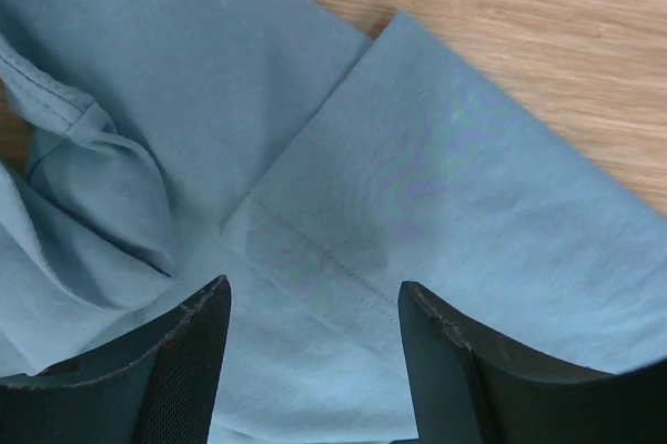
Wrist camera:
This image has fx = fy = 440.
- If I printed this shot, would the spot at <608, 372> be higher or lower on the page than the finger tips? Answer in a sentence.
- In the shot, the spot at <608, 372> appears lower than the finger tips.
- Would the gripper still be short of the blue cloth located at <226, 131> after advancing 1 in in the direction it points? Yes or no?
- yes
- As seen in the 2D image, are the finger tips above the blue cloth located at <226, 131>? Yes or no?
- No.
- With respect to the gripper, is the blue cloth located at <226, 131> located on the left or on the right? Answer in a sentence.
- The lateral correction needed for the blue cloth located at <226, 131> is to the left.
